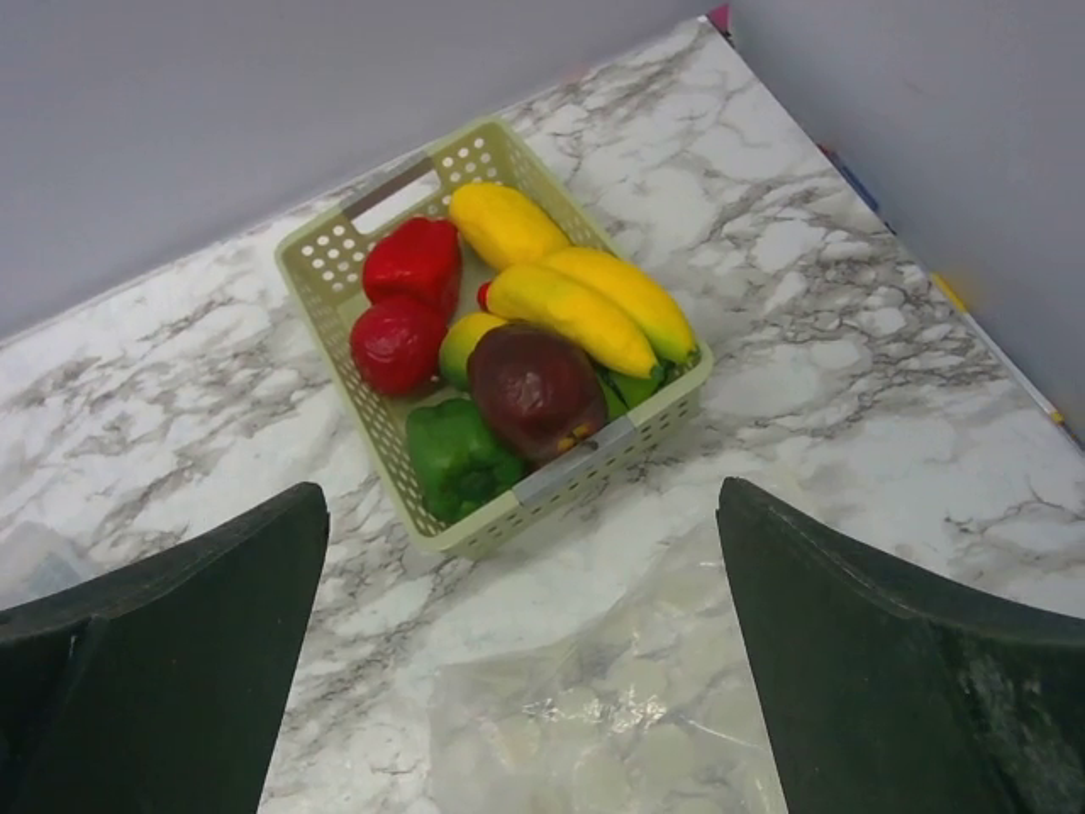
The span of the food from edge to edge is 6.7 centimetres.
